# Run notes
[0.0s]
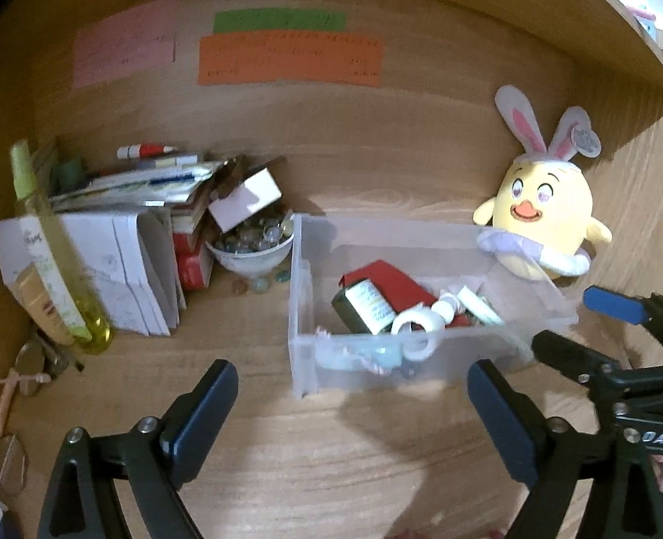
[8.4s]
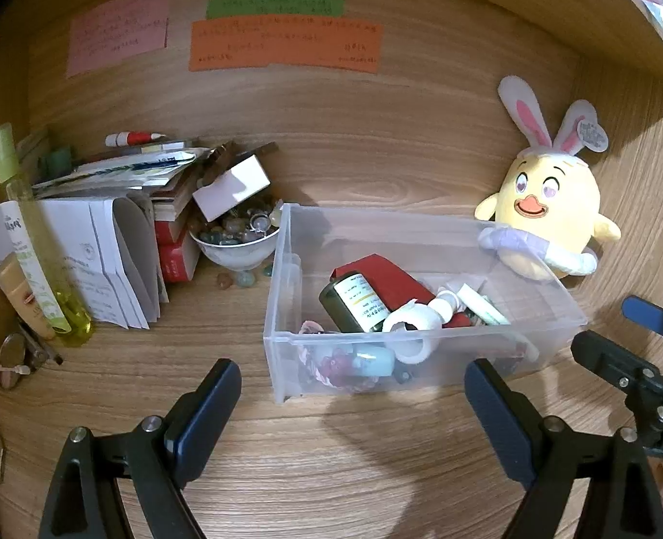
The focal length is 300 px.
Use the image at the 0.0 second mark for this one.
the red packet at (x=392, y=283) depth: 0.294 m.
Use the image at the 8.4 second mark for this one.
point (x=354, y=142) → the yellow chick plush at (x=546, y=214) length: 0.245 m.
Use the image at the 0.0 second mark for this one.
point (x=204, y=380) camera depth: 0.092 m.
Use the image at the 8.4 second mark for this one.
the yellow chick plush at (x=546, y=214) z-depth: 0.277 m.
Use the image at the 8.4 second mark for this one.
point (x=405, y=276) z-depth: 0.279 m.
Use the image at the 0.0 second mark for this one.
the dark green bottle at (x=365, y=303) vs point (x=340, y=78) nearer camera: The dark green bottle at (x=365, y=303).
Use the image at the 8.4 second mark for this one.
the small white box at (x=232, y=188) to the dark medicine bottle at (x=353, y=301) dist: 0.157 m.
